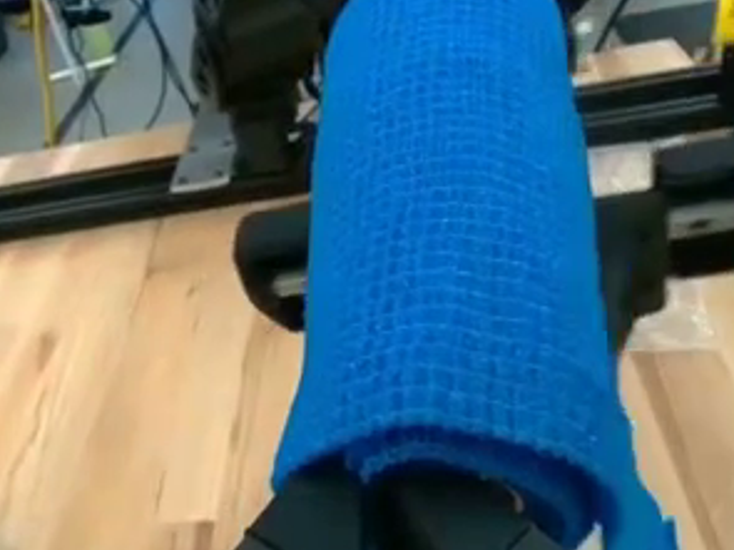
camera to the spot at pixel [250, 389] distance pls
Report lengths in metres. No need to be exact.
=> Estimated at 0.48 metres.
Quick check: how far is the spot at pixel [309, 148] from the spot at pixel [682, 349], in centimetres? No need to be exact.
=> approx 34 centimetres
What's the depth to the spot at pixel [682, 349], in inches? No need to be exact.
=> That's 18 inches.
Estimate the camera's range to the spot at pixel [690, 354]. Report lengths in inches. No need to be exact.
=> 18 inches from the camera.
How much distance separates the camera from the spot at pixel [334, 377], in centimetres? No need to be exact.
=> The depth is 10 centimetres.
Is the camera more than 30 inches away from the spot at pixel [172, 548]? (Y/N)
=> N
